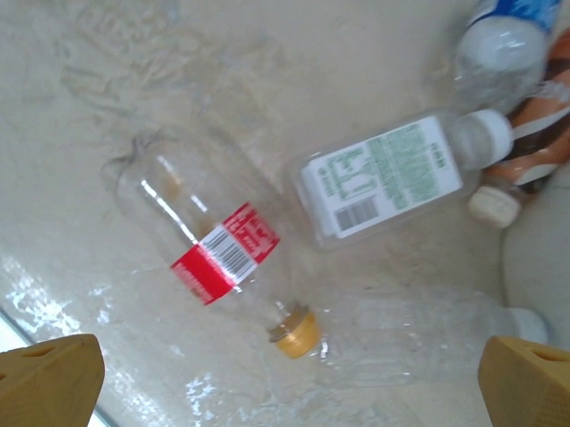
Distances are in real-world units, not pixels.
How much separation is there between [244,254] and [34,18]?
0.215 m

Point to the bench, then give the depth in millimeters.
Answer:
[271,45], 278 millimeters

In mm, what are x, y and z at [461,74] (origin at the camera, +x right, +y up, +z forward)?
(129, 101, 275)

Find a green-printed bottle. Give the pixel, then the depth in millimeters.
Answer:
(382,179), 243 millimeters

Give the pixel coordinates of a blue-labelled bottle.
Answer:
(508,36)

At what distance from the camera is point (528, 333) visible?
251mm

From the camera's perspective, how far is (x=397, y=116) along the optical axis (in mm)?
291

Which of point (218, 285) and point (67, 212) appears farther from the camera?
point (67, 212)

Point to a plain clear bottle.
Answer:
[416, 350]

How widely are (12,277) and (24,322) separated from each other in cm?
3.0

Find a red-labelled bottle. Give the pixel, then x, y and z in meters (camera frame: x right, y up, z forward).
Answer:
(207,247), at (-0.041, -0.018, 0.203)

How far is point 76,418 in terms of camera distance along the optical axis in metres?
0.085

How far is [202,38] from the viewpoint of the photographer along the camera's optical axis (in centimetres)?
27.0

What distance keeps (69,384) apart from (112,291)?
0.183 metres

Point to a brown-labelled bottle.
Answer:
(565, 103)

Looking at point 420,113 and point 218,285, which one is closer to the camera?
point 218,285

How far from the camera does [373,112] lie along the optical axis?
0.944ft

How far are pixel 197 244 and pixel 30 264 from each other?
0.415ft

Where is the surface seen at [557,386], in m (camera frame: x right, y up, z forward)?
(0.049, -0.031, 0.067)

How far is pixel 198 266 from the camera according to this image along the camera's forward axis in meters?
0.204

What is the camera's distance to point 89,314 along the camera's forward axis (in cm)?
24.9

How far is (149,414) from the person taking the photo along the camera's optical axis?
0.252 m

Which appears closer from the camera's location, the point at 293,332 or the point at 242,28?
the point at 293,332
